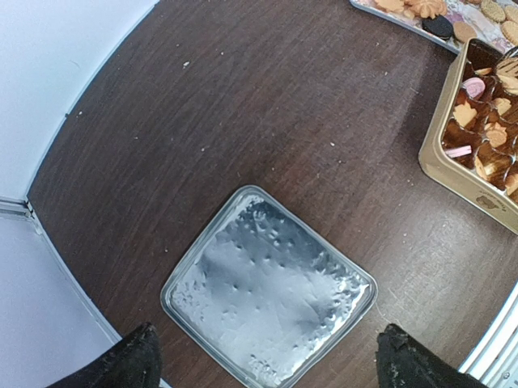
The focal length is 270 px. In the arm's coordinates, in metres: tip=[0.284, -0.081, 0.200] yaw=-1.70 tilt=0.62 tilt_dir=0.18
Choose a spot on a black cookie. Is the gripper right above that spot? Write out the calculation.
Black cookie: pixel (439, 26)
Where the gripper would land: (307, 281)
Gap right in the picture ≈ 0.201 m
Gap up in the picture ≈ 0.318 m
Picture right, in the arm's axes = (cos(yaw), sin(yaw)) = (cos(-1.70), sin(-1.70)) = (-0.129, -0.992)
Picture up, in the arm's axes = (-sin(yaw), cos(yaw)) = (0.992, -0.129)
Move = gap right · picture right + gap up · picture up = 0.201 · (-0.129, -0.992) + 0.318 · (0.992, -0.129) = (0.290, -0.240) m
Goal = tip + move = (0.284, -0.081) + (0.290, -0.240) = (0.574, -0.321) m
Length of the move = √(0.290² + (-0.240)²) = 0.376 m
Lined up (within 0.02 m)? 0.376 ≥ 0.02, so no
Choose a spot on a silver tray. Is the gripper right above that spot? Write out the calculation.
Silver tray: pixel (261, 291)
Where the gripper would land: (307, 281)
Gap right in the picture ≈ -0.049 m
Gap up in the picture ≈ -0.012 m
Picture right, in the arm's axes = (cos(yaw), sin(yaw)) = (cos(-1.70), sin(-1.70)) = (-0.129, -0.992)
Picture up, in the arm's axes = (-sin(yaw), cos(yaw)) = (0.992, -0.129)
Move = gap right · picture right + gap up · picture up = -0.049 · (-0.129, -0.992) + (-0.012) · (0.992, -0.129) = (-0.006, 0.050) m
Goal = tip + move = (0.284, -0.081) + (-0.006, 0.050) = (0.278, -0.031) m
Length of the move = √((-0.006)² + 0.050²) = 0.050 m
Lined up (within 0.02 m)? 0.050 ≥ 0.02, so no
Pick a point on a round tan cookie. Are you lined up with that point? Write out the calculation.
Round tan cookie: pixel (463, 31)
Where the gripper would land: (307, 281)
Gap right in the picture ≈ 0.244 m
Gap up in the picture ≈ 0.319 m
Picture right, in the arm's axes = (cos(yaw), sin(yaw)) = (cos(-1.70), sin(-1.70)) = (-0.129, -0.992)
Picture up, in the arm's axes = (-sin(yaw), cos(yaw)) = (0.992, -0.129)
Move = gap right · picture right + gap up · picture up = 0.244 · (-0.129, -0.992) + 0.319 · (0.992, -0.129) = (0.285, -0.283) m
Goal = tip + move = (0.284, -0.081) + (0.285, -0.283) = (0.569, -0.364) m
Length of the move = √(0.285² + (-0.283)²) = 0.402 m
Lined up (within 0.02 m)? 0.402 ≥ 0.02, so no
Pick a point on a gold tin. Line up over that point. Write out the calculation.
Gold tin: pixel (463, 181)
Where the gripper would land: (307, 281)
Gap right in the picture ≈ 0.164 m
Gap up in the picture ≈ 0.094 m
Picture right, in the arm's axes = (cos(yaw), sin(yaw)) = (cos(-1.70), sin(-1.70)) = (-0.129, -0.992)
Picture up, in the arm's axes = (-sin(yaw), cos(yaw)) = (0.992, -0.129)
Move = gap right · picture right + gap up · picture up = 0.164 · (-0.129, -0.992) + 0.094 · (0.992, -0.129) = (0.072, -0.175) m
Goal = tip + move = (0.284, -0.081) + (0.072, -0.175) = (0.356, -0.256) m
Length of the move = √(0.072² + (-0.175)²) = 0.189 m
Already lined up (within 0.02 m)? 0.189 ≥ 0.02, so no
